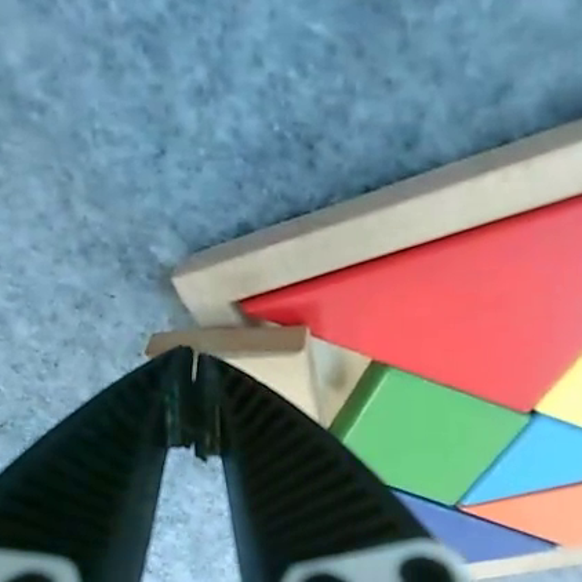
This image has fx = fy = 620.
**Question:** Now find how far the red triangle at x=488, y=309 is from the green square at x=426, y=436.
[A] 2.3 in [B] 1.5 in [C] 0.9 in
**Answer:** B

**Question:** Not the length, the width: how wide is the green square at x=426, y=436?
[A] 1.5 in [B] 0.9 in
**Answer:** A

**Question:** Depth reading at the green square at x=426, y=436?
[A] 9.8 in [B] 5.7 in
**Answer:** B

